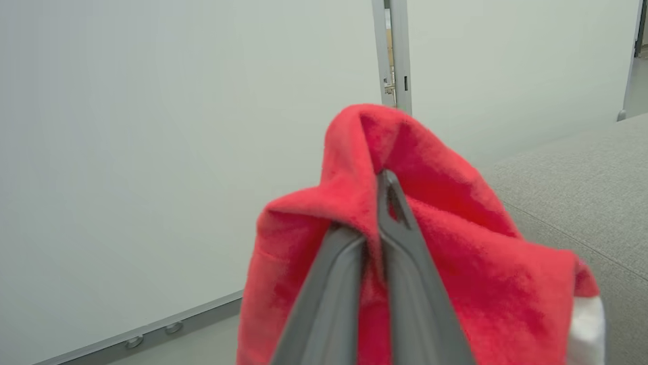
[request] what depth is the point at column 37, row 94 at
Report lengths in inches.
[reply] Around 22.2 inches.
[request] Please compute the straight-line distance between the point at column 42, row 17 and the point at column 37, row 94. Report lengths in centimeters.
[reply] approx 12.1 centimeters
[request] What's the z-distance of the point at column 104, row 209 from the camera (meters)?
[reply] Depth: 0.659 meters.
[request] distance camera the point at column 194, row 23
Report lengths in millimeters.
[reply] Close to 598 millimeters.
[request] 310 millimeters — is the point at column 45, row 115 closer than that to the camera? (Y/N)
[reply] N.
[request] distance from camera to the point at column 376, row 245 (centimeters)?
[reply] Approximately 7.6 centimeters.
